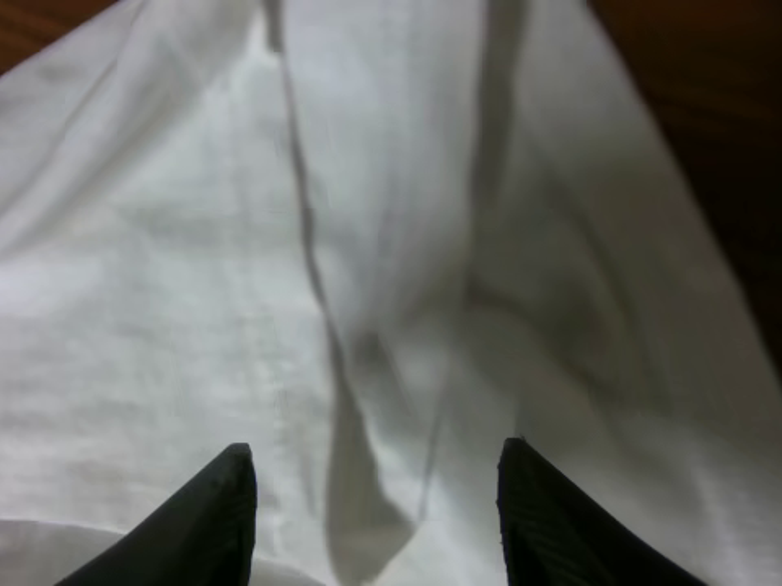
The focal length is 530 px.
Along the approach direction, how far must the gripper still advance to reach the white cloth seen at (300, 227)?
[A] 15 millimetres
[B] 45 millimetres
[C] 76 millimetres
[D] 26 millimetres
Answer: [B]
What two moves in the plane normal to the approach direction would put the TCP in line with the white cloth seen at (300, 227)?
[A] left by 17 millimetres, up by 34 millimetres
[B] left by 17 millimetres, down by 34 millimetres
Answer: [A]
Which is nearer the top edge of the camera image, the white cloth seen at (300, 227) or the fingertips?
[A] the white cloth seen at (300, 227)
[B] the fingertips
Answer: [A]
